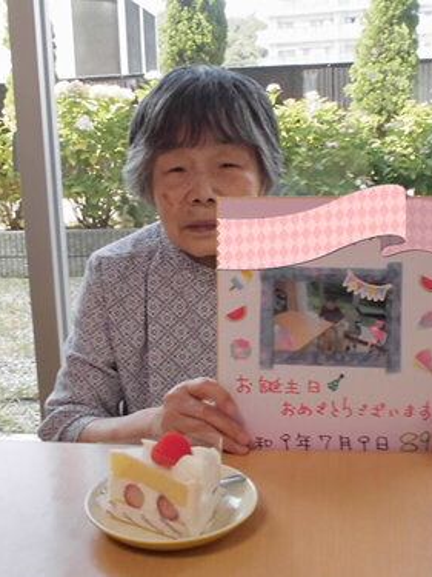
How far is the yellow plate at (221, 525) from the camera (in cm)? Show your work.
Opposite edges: (84, 510), (255, 509)
True span ≈ 14.5 cm
Span in pixels = √((255 − 84)² + (510 − 509)²) = 171 px
Focal length ≈ 750 px
Depth = focal length × true span / span in pixels = 750 × 14.5 / 171 = 63.6 cm
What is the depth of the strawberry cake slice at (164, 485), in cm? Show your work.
Opposite edges: (107, 485), (219, 485)
True span ≈ 9.5 cm
Span in pixels = 219 − 107 = 112 px
Depth = focal length × true span / span in pixels = 750 × 9.5 / 112 = 63.6 cm
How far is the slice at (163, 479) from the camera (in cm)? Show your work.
Opposite edges: (107, 485), (219, 485)
True span ≈ 9.5 cm
Span in pixels = 219 − 107 = 112 px
Depth = focal length × true span / span in pixels = 750 × 9.5 / 112 = 63.6 cm
